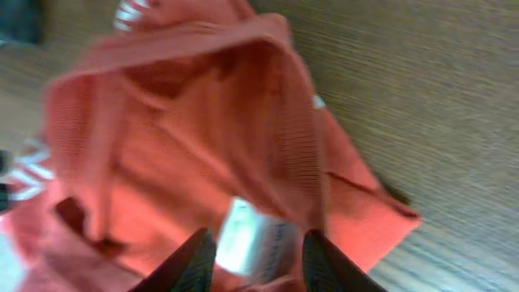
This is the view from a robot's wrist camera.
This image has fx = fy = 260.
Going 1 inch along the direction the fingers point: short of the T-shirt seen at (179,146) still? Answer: yep
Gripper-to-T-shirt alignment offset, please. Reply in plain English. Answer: Needs 1.5 inches left and 0.7 inches up to point at the T-shirt.
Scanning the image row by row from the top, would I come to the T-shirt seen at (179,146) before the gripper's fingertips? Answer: Yep.
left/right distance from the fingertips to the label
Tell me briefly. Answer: About 0.3 inches left.
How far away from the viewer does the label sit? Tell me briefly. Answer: Roughly 4.8 inches.
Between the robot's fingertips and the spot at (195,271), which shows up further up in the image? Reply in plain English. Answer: In the image, the robot's fingertips appear further up.
